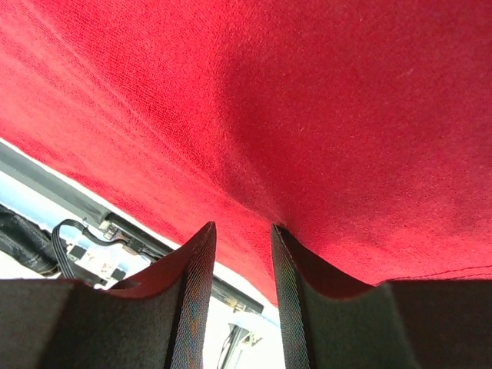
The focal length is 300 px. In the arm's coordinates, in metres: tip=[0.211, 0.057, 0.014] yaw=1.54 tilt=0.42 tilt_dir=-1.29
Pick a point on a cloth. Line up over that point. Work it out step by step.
Cloth: pixel (307, 100)
Spot straight below the gripper: (250, 211)
Offset right in the picture: about 0.016 m
Offset up in the picture: about 0.077 m
Picture right, in the arm's axes = (cos(yaw), sin(yaw)) = (cos(1.54), sin(1.54)) = (0.031, 1.000)
Picture up, in the arm's axes = (-sin(yaw), cos(yaw)) = (-1.000, 0.031)
Move = offset right * picture right + offset up * picture up = 0.016 * (0.031, 1.000) + 0.077 * (-1.000, 0.031) = (-0.077, 0.018) m
Target = tip + move = (0.211, 0.057) + (-0.077, 0.018) = (0.134, 0.075) m
Distance to move = sqrt((-0.077)^2 + 0.018^2) = 0.079 m
Lined up before moving (within 0.02 m)? 0.079 >= 0.02, so no
